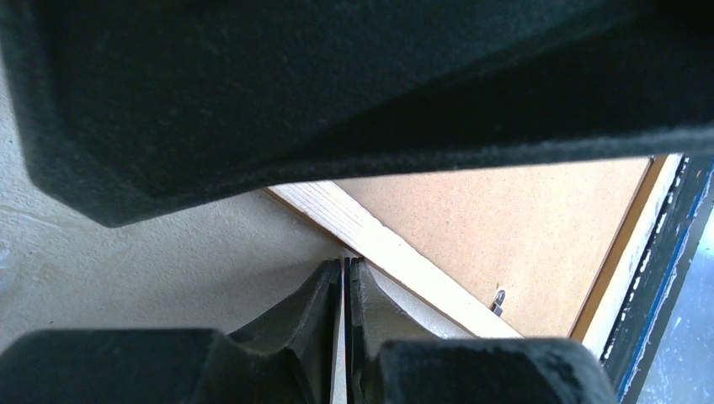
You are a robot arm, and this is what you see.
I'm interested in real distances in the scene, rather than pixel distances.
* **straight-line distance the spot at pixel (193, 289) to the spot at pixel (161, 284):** 1.0 cm
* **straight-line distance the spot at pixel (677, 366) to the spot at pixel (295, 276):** 54.8 cm
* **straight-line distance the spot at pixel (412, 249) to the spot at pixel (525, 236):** 9.3 cm
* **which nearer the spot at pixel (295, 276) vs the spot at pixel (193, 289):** The spot at pixel (193, 289)
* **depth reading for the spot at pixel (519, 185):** 19.7 cm
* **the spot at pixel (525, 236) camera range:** 20.9 cm
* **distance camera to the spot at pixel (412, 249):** 15.3 cm
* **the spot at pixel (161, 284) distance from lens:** 11.6 cm
